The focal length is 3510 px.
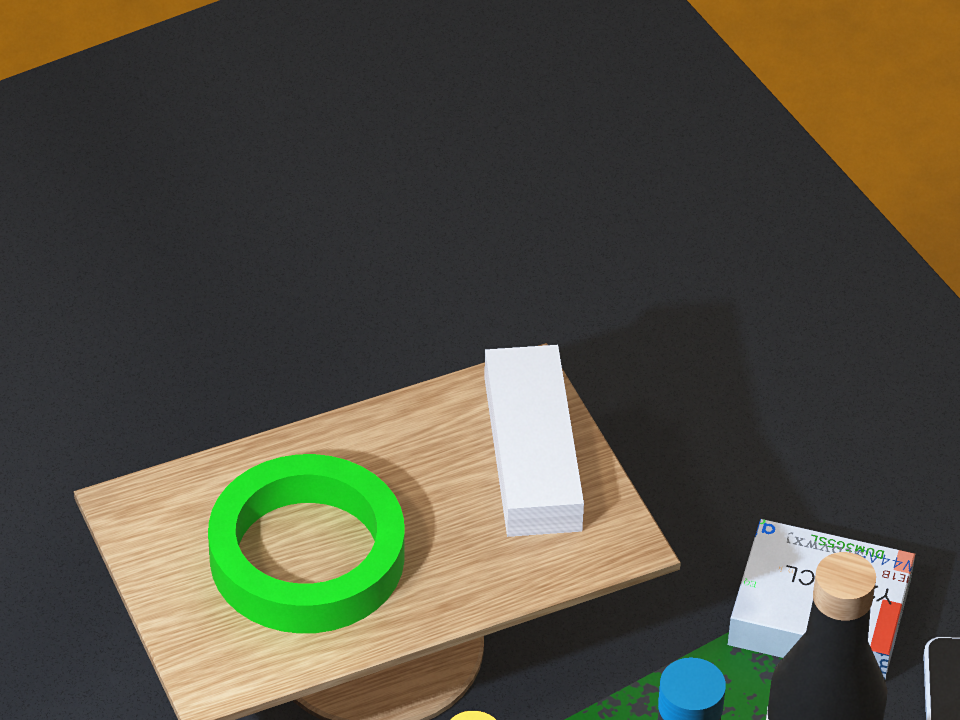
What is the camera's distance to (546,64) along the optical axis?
2324 mm

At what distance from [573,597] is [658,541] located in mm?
61

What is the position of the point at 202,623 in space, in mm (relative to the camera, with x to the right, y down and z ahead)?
(-148, 140, 1869)

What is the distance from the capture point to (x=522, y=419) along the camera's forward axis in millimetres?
1938

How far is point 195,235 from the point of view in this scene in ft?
7.26

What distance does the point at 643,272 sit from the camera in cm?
219.7

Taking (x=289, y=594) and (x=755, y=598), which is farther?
(x=755, y=598)

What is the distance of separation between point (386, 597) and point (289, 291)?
353 mm

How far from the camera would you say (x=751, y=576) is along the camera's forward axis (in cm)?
199.9

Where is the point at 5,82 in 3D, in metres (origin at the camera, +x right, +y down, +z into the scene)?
(-0.312, -0.182, 2.304)

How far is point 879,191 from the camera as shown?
11.765 feet

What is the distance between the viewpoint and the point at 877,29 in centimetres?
375.1

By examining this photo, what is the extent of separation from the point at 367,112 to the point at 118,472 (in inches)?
13.44

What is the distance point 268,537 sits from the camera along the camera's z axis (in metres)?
1.91

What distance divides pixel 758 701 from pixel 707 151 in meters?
0.44

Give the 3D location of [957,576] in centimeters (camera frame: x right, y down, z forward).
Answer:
(27.7, 12.6, 203.7)

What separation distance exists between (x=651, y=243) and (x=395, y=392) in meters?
0.29

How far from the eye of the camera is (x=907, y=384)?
2.14 meters

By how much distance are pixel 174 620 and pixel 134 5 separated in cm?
196.9
